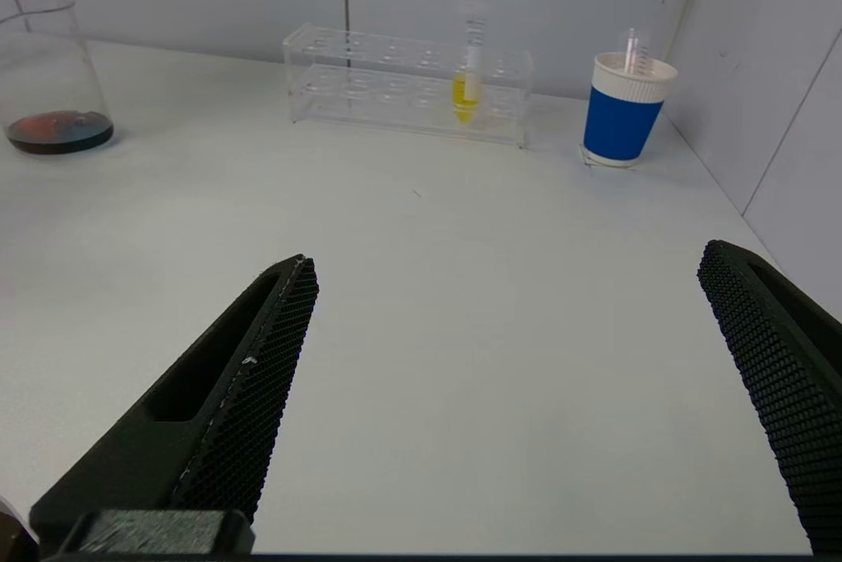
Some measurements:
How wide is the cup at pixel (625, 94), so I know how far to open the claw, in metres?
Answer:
0.063 metres
